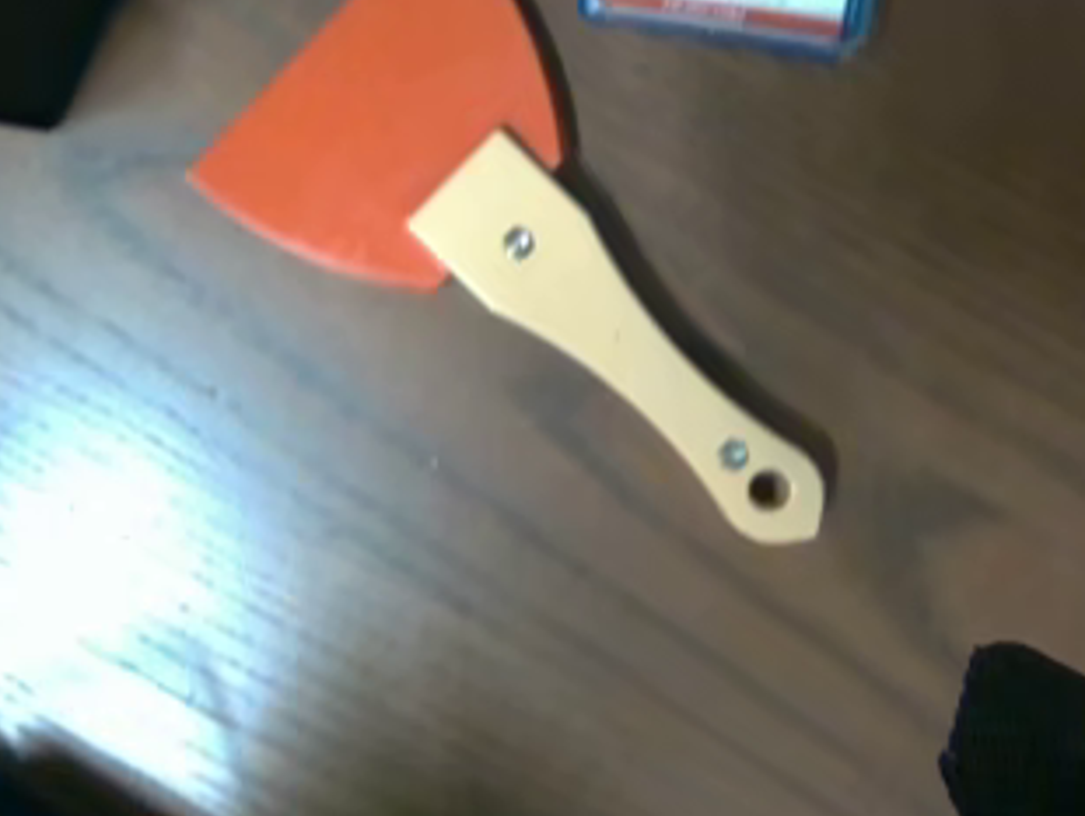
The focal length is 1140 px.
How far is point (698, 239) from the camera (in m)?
0.298
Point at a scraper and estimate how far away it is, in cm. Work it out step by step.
Position in the image: (383, 166)
Endpoints: (319, 40), (811, 533)
Size in pixels = sqrt((811 - 319)^2 + (533 - 40)^2) = 697 px
Real size ≈ 17.8 cm
Depth = focal length * real size / size in pixels = 1140 * 17.8 / 697 = 29.1 cm
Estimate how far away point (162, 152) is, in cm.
30.8
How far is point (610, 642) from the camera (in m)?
0.308
